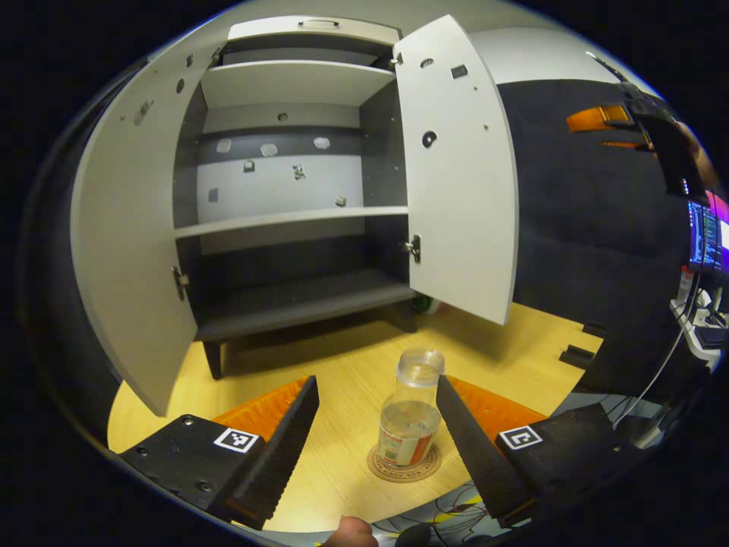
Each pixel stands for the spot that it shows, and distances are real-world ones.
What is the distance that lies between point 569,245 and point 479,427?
4.212 feet

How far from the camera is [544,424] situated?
0.06m

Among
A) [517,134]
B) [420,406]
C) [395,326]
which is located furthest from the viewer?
[517,134]

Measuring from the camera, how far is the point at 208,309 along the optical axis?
1.440 feet

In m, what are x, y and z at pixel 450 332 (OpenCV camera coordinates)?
(0.206, 0.161, 0.542)

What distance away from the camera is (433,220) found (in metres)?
0.42

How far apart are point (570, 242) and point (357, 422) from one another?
1271 mm

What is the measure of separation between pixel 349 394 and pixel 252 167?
2.187 feet

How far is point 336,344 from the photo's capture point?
52.7 centimetres

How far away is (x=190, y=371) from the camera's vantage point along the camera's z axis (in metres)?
0.41

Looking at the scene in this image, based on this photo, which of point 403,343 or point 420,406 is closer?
point 420,406

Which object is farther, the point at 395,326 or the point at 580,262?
the point at 580,262

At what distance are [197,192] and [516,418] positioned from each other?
74.9cm

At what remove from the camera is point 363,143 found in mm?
646

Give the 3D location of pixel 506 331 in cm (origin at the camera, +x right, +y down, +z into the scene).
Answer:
(34.6, 16.2, 50.7)

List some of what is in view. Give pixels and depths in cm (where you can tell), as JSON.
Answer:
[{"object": "white cabinet", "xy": [294, 189], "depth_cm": 63.3}, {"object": "clear bottle", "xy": [410, 423]}, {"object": "round coaster", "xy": [402, 469]}, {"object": "lit screen", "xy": [715, 244]}]

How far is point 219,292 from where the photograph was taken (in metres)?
0.55

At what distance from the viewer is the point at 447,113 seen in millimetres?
312
